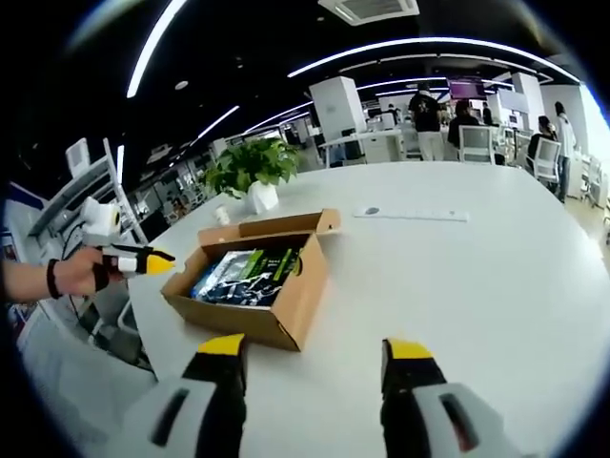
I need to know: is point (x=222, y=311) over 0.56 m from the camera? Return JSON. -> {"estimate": false}
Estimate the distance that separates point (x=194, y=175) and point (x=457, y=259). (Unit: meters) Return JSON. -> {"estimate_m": 6.769}
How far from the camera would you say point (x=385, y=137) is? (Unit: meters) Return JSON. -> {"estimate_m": 2.610}
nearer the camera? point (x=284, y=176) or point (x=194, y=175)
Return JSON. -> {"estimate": "point (x=284, y=176)"}
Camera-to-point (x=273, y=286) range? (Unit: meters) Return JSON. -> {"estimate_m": 0.262}
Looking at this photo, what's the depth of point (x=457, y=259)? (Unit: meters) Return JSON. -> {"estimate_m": 0.279}
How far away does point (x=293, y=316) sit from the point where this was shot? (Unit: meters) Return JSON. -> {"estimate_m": 0.223}
